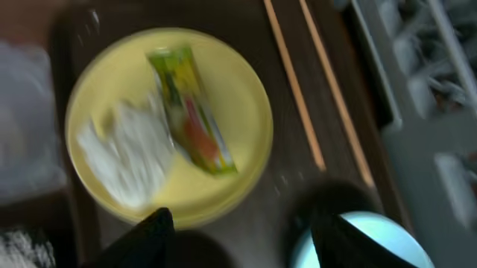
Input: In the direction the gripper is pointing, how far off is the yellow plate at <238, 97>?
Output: around 16.8 cm
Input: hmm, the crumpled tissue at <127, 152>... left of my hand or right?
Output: left
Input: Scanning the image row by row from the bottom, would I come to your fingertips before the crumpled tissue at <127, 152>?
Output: yes
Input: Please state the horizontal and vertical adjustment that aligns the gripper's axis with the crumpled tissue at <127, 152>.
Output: 9.4 cm left, 3.1 cm down
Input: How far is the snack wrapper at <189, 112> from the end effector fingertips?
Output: around 15.1 cm
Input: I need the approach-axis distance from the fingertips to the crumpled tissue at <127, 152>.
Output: around 10.6 cm
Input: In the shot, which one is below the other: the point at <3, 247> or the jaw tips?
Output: the point at <3, 247>
